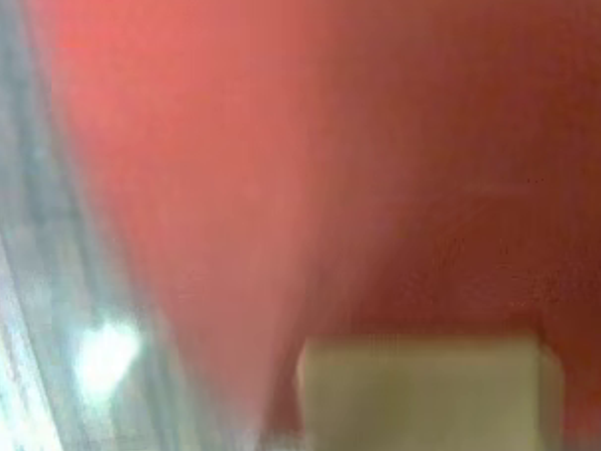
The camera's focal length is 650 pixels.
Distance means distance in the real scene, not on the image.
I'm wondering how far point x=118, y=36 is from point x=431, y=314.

9.4cm.

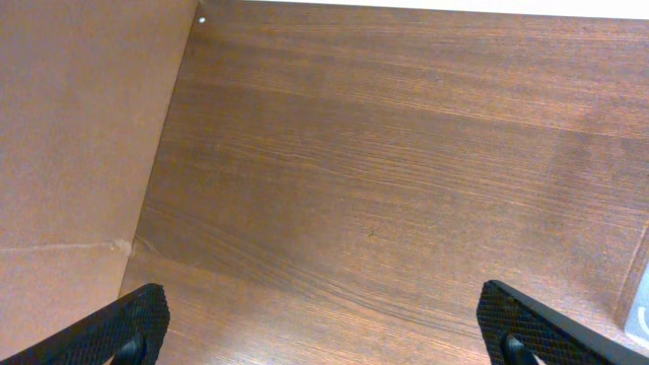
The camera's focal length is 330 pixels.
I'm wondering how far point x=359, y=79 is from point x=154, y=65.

31.0cm.

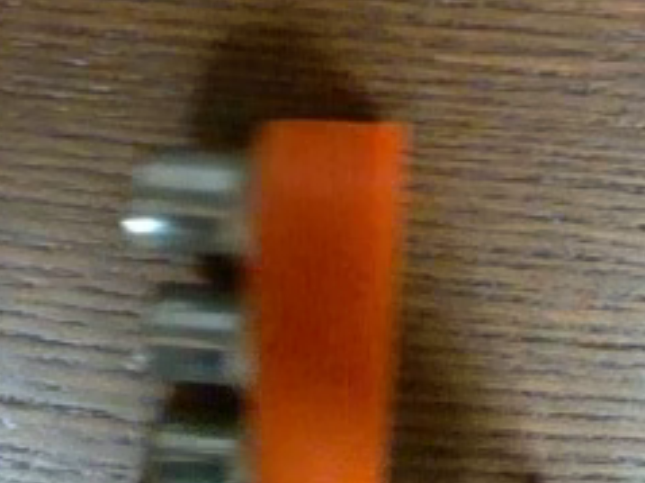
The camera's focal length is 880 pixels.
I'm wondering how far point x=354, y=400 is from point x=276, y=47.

3.0cm.

